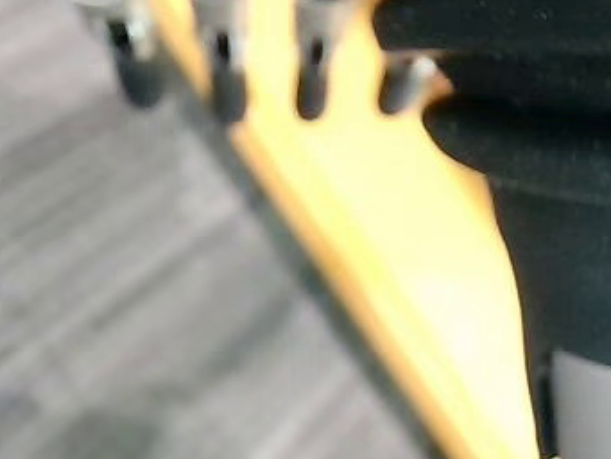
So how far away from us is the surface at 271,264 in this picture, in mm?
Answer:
around 611 mm
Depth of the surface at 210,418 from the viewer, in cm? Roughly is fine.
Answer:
around 55 cm
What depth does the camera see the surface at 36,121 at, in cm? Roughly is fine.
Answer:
around 51 cm
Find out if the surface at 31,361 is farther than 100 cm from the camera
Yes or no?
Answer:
no
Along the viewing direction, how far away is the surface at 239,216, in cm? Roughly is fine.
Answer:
around 60 cm
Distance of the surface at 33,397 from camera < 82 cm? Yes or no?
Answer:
yes
